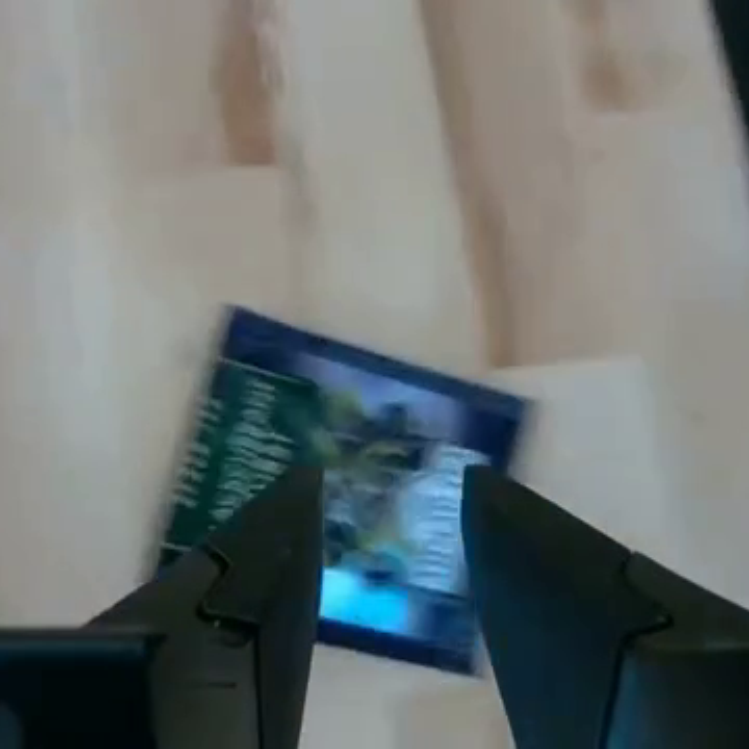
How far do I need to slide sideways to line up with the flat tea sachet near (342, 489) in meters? 0.011 metres left.
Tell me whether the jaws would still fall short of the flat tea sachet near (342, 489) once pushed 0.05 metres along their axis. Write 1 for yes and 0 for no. 0
